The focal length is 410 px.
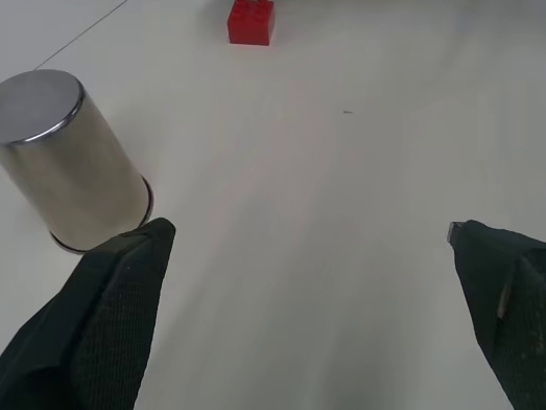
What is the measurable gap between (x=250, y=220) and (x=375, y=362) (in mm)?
88

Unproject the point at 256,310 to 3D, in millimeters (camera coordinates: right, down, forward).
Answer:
(-7, 46, 182)

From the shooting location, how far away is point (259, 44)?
0.928 ft

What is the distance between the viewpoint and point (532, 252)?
71mm

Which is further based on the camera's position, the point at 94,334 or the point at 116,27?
the point at 116,27

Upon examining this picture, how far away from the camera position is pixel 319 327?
0.578 feet

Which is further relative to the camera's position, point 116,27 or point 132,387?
point 116,27

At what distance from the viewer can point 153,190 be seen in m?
0.221

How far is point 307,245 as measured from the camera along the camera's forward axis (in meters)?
0.198

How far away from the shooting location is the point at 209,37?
0.939 feet

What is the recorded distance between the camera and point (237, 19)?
27.6 cm

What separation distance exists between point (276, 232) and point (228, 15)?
0.610 ft

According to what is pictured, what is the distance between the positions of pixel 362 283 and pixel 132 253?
12.9 centimetres

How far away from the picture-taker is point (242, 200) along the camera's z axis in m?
0.216

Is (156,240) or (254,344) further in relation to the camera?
(254,344)

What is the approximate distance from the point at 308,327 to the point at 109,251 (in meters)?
0.119

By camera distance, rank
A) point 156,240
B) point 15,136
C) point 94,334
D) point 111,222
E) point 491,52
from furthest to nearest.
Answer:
point 491,52
point 111,222
point 15,136
point 156,240
point 94,334

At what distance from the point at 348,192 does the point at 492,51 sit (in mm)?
158

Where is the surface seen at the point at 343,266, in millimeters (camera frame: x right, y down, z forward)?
(33, 28, 190)

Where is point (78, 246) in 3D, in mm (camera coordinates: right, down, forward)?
(-99, 21, 209)

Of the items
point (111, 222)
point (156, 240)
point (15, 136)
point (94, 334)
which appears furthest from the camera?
point (111, 222)

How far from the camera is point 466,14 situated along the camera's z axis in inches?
11.64
